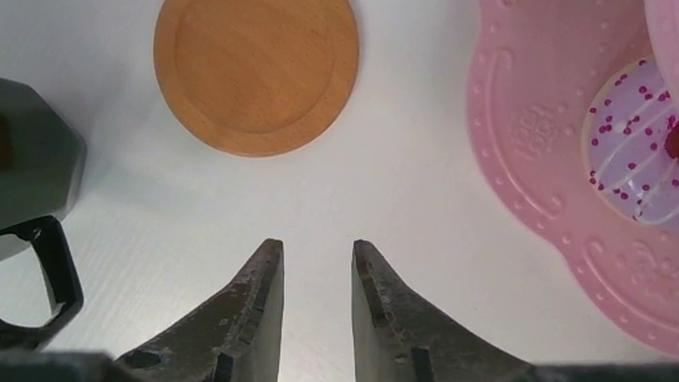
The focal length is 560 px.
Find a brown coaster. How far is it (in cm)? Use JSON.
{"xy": [256, 50], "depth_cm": 23.8}
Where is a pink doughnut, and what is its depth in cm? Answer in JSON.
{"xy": [677, 193], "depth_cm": 19.8}
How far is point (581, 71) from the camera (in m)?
0.228
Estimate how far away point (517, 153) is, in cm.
22.5
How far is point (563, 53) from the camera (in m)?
0.227
